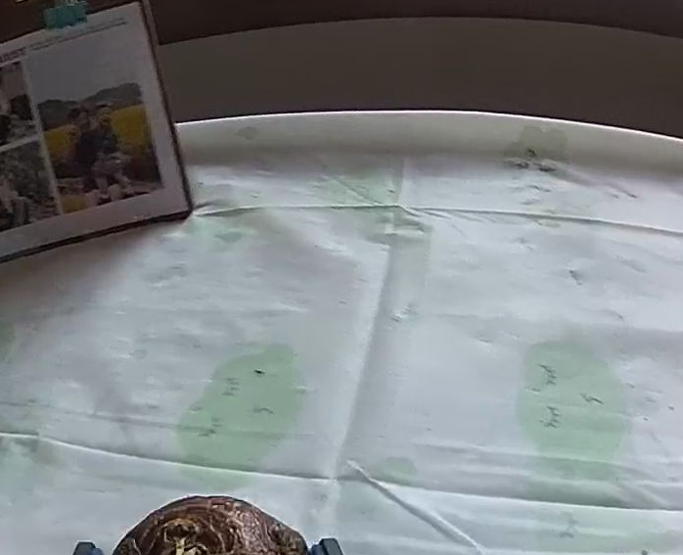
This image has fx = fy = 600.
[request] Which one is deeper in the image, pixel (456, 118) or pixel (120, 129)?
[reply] Pixel (456, 118).
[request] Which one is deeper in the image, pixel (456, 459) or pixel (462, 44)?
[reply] Pixel (462, 44).
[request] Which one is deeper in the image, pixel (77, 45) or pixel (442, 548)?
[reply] Pixel (77, 45).
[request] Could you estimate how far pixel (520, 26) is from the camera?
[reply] 62 centimeters.
